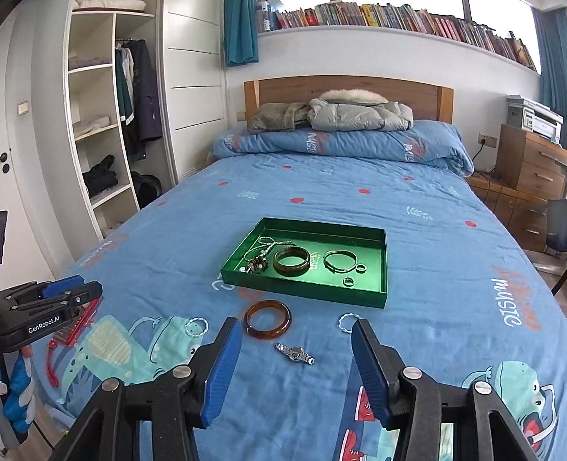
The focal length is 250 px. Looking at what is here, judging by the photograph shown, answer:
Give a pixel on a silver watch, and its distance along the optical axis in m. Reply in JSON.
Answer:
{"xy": [295, 353], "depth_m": 0.319}

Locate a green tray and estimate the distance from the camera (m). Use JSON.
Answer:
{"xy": [303, 292], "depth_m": 0.415}

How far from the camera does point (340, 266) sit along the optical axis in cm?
48.6

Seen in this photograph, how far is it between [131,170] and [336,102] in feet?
4.89

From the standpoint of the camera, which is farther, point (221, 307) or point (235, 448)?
point (221, 307)

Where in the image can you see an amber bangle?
(267, 319)

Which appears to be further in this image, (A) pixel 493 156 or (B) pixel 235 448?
(A) pixel 493 156

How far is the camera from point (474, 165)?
150.5cm

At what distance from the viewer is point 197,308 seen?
0.41 meters

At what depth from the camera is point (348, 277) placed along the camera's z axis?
1.482 feet

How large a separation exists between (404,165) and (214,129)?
1.45 metres

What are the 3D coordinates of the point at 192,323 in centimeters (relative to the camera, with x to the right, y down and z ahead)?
(-15.7, 15.3, 38.5)

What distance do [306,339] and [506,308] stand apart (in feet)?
1.30

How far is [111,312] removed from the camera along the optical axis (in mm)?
418

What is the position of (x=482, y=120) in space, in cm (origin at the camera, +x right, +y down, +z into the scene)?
(145.4, -88.7, 131.9)

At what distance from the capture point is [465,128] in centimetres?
140.8

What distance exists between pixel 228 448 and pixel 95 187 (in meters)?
1.42

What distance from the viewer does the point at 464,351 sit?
0.905 feet

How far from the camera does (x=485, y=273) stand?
423 mm

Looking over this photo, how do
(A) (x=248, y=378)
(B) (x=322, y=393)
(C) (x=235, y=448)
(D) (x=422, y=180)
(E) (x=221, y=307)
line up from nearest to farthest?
(C) (x=235, y=448), (B) (x=322, y=393), (A) (x=248, y=378), (E) (x=221, y=307), (D) (x=422, y=180)
